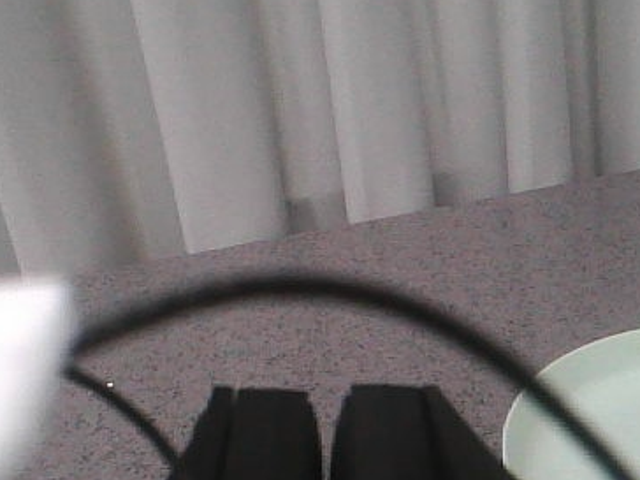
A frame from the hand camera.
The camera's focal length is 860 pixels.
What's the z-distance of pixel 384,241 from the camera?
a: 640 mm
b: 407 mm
a

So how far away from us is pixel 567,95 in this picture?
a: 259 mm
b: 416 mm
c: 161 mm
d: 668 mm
d

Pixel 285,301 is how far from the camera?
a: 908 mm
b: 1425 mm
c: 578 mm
c

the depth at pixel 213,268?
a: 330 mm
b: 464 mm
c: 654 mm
c

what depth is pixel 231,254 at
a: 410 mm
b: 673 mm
b

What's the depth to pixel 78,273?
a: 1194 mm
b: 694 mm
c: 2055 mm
b

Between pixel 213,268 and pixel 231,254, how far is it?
24 mm

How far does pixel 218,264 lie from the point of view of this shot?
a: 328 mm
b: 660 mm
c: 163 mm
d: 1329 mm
b

